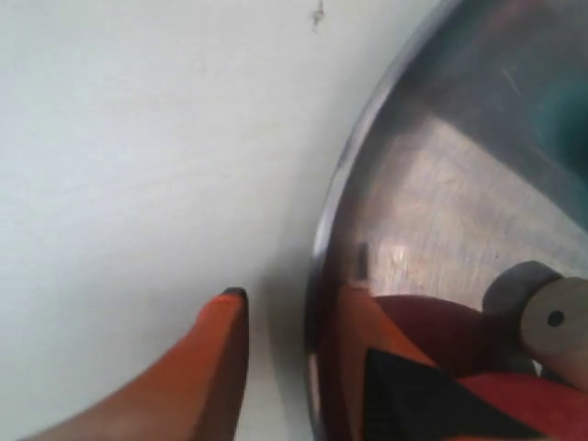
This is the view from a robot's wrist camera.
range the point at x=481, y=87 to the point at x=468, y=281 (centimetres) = 5.7
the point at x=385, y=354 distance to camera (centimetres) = 8.4
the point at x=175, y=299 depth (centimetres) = 13.2
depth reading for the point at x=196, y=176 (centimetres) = 13.1
